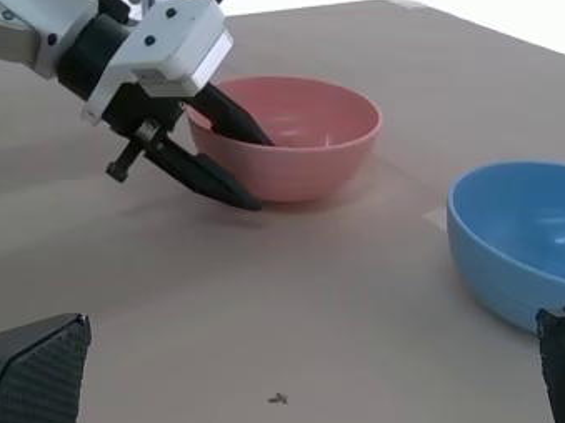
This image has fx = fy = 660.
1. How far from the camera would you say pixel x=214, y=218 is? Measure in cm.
41.3 cm.
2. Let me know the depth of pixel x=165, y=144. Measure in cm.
39.0 cm.
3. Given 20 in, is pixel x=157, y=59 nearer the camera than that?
Yes.
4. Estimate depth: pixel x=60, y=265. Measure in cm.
36.0 cm.
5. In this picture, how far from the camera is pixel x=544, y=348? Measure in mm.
99 mm.
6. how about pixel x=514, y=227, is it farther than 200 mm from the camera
Yes.
